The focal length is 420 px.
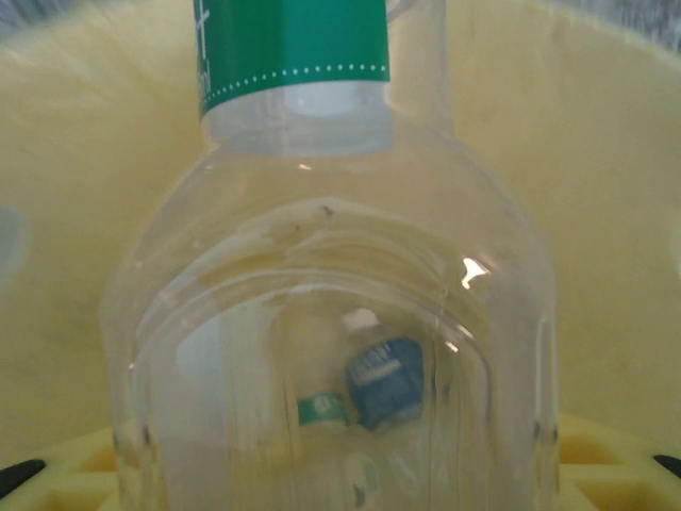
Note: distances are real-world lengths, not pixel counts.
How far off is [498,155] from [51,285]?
0.190 m

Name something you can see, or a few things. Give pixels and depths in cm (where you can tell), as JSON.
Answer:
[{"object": "pale yellow liner", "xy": [596, 213], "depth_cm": 17.2}, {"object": "small blue label", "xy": [385, 384]}]

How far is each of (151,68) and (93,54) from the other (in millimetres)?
17

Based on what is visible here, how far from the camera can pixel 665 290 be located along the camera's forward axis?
0.524 feet

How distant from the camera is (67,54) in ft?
0.402

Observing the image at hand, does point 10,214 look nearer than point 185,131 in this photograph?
Yes

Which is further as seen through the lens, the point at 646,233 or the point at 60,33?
the point at 646,233

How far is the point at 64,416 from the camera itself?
149mm

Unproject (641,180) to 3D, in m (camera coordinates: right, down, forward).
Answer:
(0.110, -0.028, 0.151)

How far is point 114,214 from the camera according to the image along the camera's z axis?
16.3 cm

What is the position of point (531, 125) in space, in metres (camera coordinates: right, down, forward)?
(0.077, -0.054, 0.169)

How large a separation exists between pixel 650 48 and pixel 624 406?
0.445 ft

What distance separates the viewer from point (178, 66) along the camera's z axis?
0.470 feet

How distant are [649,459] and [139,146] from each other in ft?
0.547

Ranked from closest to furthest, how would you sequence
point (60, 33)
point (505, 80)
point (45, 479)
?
1. point (45, 479)
2. point (60, 33)
3. point (505, 80)

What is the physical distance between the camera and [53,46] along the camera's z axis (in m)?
0.120

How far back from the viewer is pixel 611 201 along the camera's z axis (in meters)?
0.164

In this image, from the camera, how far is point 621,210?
162 mm
